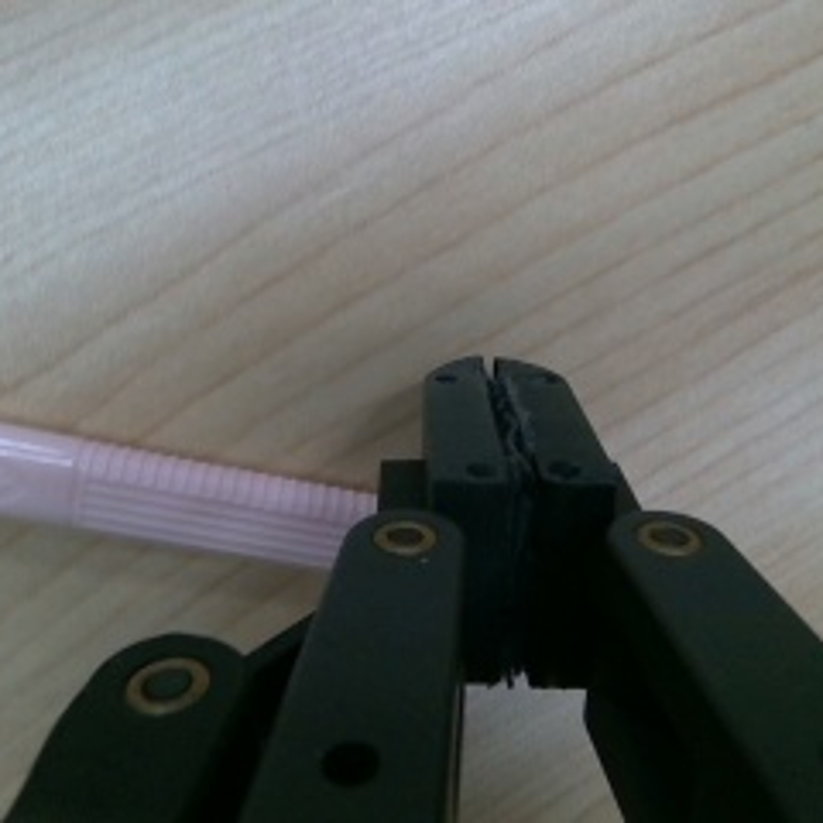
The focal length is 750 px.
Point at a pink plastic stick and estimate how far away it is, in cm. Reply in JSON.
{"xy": [29, 478], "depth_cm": 10.2}
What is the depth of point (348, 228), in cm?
10.4
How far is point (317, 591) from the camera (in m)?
0.113
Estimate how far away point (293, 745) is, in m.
0.050
